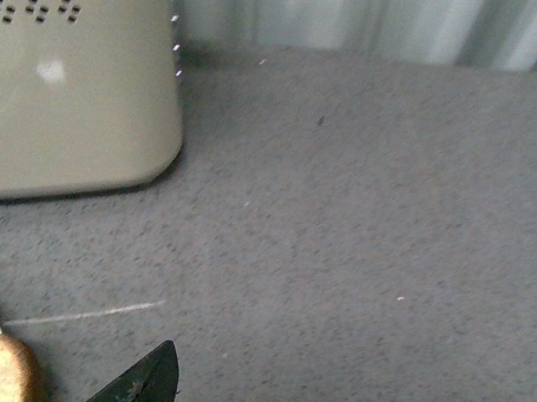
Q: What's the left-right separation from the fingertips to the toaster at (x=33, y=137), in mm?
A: Left: 175 millimetres.
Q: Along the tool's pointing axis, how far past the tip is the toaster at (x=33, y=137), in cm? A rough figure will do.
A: About 19 centimetres.
